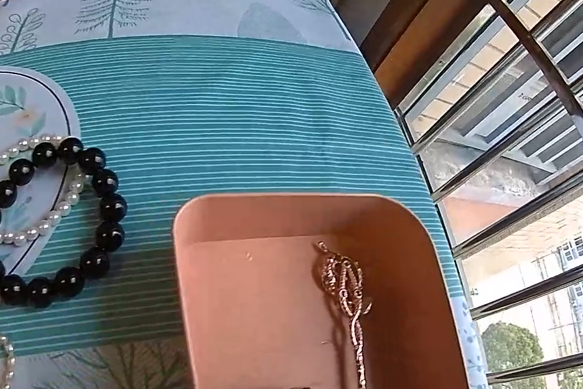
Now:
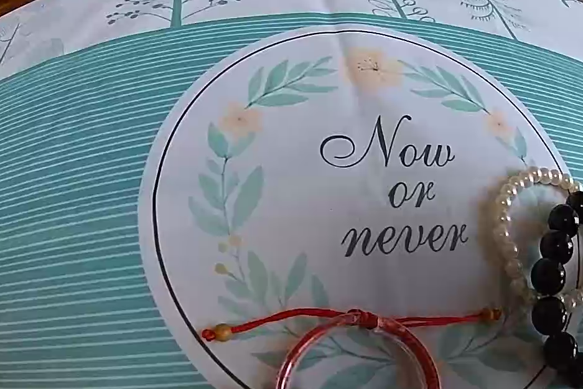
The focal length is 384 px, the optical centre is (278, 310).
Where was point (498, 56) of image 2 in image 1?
[72, 58]
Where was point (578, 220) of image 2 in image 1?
[29, 168]
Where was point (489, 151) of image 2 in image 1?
[5, 139]
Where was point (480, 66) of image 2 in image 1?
[46, 72]
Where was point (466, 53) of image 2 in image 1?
[42, 66]
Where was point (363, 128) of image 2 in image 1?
out of view
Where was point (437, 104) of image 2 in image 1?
out of view
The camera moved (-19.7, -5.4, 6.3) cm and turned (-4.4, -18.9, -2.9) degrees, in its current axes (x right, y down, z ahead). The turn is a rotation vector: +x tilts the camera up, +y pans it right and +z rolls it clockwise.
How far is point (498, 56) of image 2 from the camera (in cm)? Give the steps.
Match in image 1: (72, 58)
Lens distortion: too large to triangulate
Depth ≈ 15.9 cm
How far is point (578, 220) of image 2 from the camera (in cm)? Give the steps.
Match in image 1: (29, 168)
Lens distortion: too large to triangulate
Depth ≈ 12.5 cm
